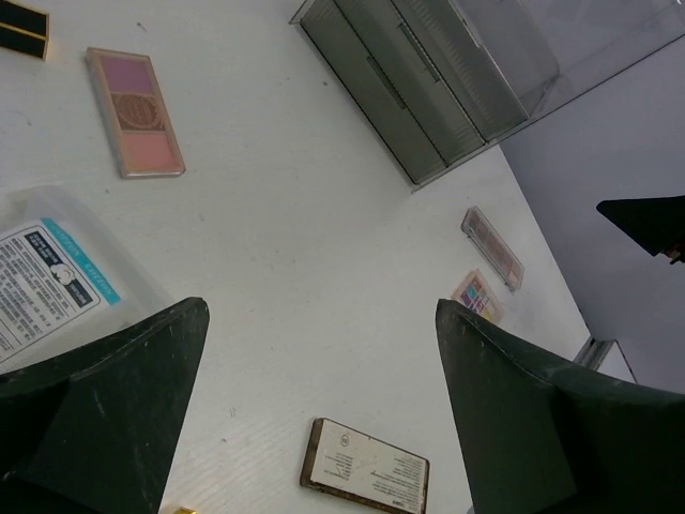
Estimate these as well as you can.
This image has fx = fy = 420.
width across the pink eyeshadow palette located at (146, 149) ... 4.9 cm
